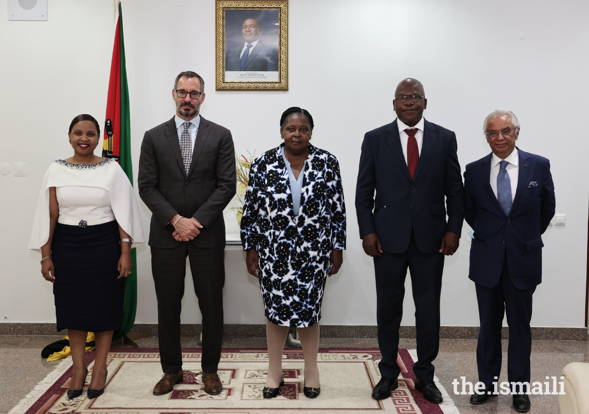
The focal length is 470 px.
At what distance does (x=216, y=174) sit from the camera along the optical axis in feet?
9.68

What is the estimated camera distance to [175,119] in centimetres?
294

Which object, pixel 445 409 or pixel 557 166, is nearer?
pixel 445 409

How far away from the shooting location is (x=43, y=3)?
13.2 ft

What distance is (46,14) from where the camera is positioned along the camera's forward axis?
402cm

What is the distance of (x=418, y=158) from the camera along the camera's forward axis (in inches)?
110

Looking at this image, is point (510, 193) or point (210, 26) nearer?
point (510, 193)

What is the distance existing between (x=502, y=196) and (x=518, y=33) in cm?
204

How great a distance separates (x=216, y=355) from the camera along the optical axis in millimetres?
2975

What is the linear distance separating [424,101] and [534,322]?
252cm

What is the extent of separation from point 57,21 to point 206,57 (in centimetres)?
132

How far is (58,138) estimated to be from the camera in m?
4.10

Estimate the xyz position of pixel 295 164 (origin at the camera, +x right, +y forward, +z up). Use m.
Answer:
(0.01, 2.76, 0.25)

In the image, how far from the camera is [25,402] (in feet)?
9.23

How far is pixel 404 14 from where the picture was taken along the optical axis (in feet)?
13.2

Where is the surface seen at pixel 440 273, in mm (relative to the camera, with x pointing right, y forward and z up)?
(883, 2838, -403)

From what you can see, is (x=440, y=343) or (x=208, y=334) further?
(x=440, y=343)

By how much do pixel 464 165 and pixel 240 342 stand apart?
2510mm

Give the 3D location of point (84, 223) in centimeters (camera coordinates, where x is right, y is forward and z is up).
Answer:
(-126, 280, -10)

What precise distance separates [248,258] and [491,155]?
1592mm

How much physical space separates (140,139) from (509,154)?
297cm
